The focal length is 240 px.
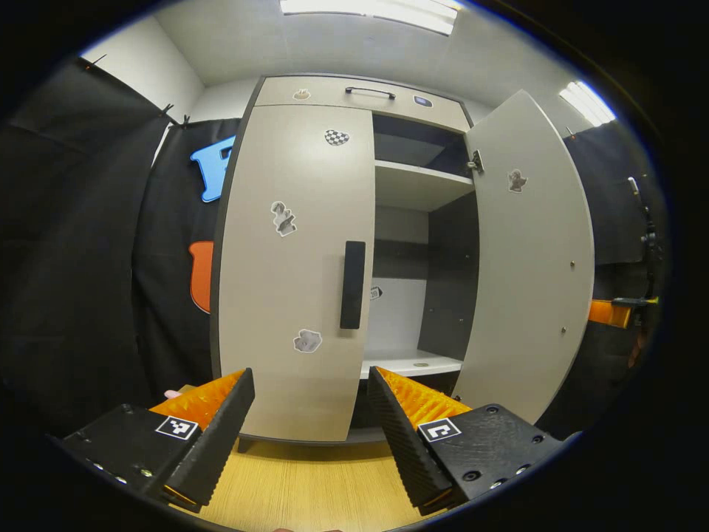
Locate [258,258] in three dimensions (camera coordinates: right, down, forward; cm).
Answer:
(-14.2, -1.2, 32.9)

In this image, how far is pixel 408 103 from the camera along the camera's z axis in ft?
1.29

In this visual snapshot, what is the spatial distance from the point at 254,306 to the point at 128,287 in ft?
1.98

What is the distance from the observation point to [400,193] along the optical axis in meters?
0.53

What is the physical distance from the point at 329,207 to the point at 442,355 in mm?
481

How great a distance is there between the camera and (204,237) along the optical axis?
2.218 feet

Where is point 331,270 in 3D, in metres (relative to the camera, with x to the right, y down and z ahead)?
(-0.033, 0.007, 0.349)

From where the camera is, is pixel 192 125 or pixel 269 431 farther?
pixel 192 125

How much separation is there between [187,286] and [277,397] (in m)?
0.55

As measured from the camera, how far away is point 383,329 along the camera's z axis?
0.65m

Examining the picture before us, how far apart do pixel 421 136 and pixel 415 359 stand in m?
0.58

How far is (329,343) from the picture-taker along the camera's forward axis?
13.56 inches

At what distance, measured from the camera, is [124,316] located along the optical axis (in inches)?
18.49

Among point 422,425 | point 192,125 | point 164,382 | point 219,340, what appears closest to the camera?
point 422,425

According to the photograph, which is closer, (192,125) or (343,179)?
(343,179)

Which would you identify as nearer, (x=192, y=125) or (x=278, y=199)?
(x=278, y=199)

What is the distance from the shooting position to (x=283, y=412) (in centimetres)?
32.8

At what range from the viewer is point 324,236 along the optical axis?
348mm

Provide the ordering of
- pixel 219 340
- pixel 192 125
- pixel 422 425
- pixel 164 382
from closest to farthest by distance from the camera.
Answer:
1. pixel 422 425
2. pixel 219 340
3. pixel 164 382
4. pixel 192 125

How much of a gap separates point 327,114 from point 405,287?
0.53 metres

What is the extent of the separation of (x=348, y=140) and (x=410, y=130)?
0.19 meters

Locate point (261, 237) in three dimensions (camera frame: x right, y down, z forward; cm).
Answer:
(-13.8, -4.9, 33.0)

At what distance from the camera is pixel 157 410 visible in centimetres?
5.7
